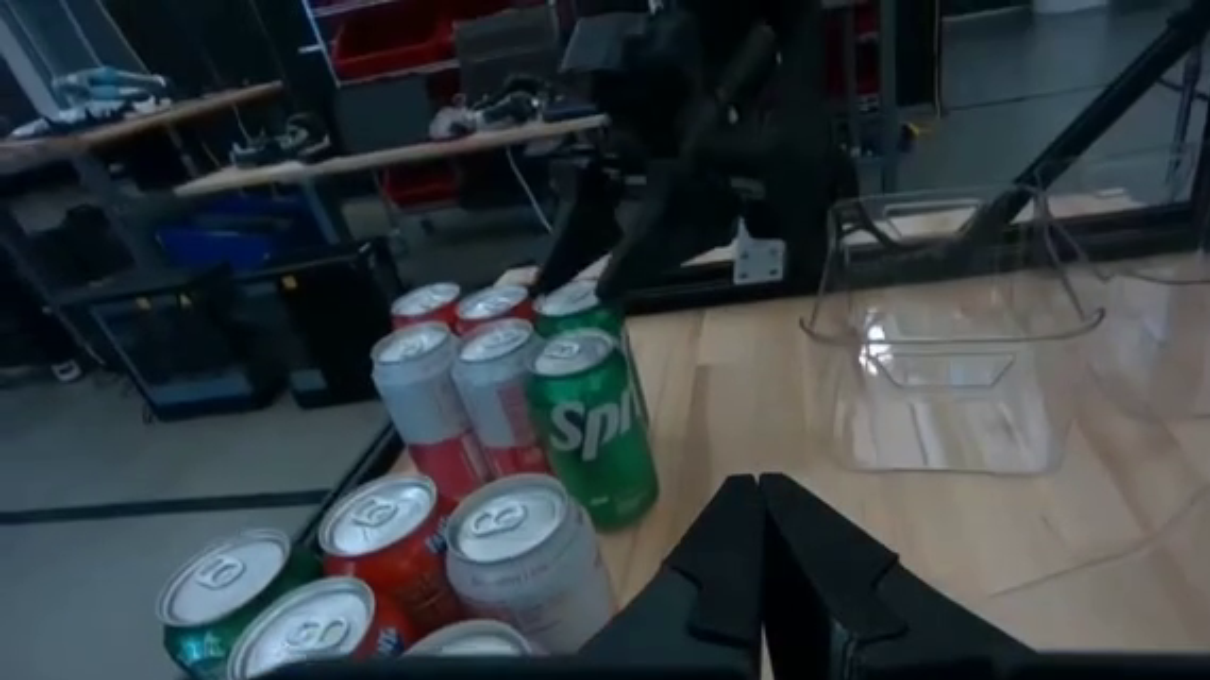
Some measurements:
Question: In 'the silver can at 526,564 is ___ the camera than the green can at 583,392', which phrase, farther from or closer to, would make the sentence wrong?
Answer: farther from

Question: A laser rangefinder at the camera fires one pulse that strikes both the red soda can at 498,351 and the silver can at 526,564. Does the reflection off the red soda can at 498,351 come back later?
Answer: yes

